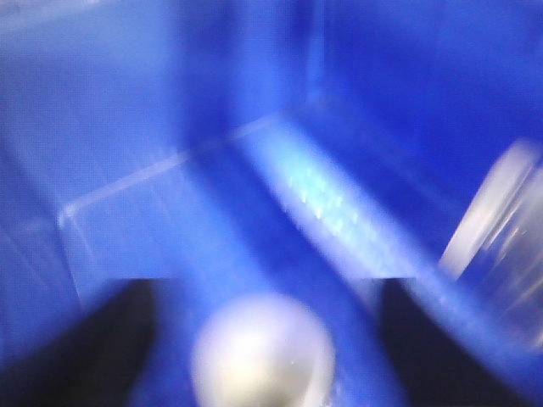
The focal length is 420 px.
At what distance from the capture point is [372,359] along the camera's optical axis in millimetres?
290

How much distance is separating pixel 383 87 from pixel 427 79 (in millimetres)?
49

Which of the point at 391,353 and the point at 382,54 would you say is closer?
the point at 391,353

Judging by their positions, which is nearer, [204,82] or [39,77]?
[39,77]

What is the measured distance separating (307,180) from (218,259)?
0.128 m

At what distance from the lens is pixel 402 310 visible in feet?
0.326

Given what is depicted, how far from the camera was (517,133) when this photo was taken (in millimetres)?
284

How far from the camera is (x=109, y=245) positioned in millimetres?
360

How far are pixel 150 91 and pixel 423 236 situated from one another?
0.253 metres

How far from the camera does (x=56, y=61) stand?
0.298 m

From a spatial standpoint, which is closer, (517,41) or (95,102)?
(517,41)

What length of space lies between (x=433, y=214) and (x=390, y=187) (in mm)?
48

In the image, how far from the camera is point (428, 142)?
0.356 m

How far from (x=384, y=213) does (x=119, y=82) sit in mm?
245

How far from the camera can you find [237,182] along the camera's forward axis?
401 millimetres

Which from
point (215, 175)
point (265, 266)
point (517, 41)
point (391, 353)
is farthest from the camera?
point (215, 175)

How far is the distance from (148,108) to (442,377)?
0.325 meters

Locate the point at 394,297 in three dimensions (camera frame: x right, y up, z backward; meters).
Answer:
(0.033, -0.028, -0.105)

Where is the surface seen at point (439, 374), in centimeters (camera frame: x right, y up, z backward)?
(3.2, -3.5, -7.8)

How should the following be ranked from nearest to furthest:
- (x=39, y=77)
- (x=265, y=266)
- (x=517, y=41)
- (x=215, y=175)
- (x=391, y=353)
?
(x=391, y=353)
(x=517, y=41)
(x=39, y=77)
(x=265, y=266)
(x=215, y=175)

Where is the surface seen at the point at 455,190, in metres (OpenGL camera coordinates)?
(0.160, -0.004, -0.352)

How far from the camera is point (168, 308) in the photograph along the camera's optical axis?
0.332 meters

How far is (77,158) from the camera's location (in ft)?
1.161
